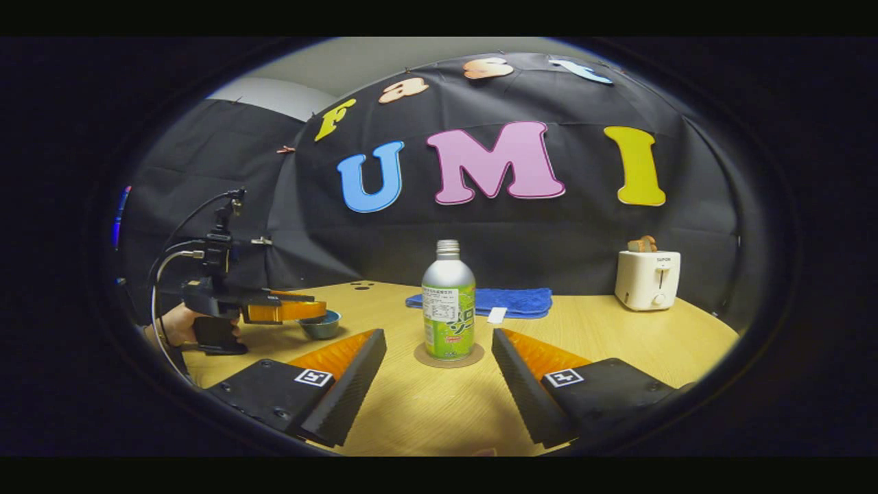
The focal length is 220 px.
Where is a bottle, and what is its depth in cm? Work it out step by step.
Pixel: (449, 309)
Edge pixels: (422, 300), (475, 300)
Size in pixels = 475 − 422 = 53 px
Real size ≈ 6.4 cm
Depth = focal length × real size ÷ size in pixels = 220 × 6.4 ÷ 53 = 26.6 cm
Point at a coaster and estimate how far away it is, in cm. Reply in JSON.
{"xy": [449, 363], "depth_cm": 25.0}
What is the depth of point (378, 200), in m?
0.715
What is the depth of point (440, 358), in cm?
25.6
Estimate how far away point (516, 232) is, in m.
0.572
